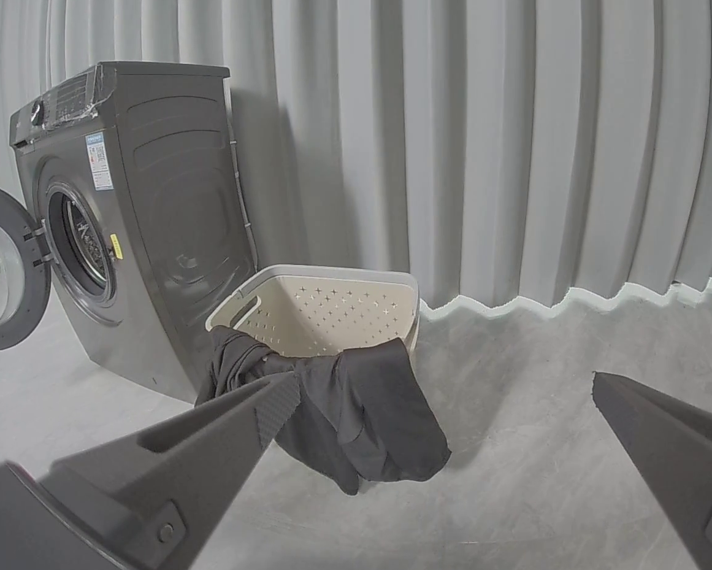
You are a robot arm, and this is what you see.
- Which is closer: pixel (x=654, y=210), pixel (x=318, y=418)?
- Pixel (x=318, y=418)
- Which sits in front relative to the camera, pixel (x=551, y=318) or pixel (x=350, y=381)?
- Pixel (x=350, y=381)
- What's the distance from my viewpoint to pixel (x=473, y=361)? [mm]
- 887 millimeters
- Estimate the distance from the camera to pixel (x=661, y=34). [mm]
- 451 millimeters
- What's the depth of pixel (x=501, y=216) in this frame? [mm]
- 880 millimeters
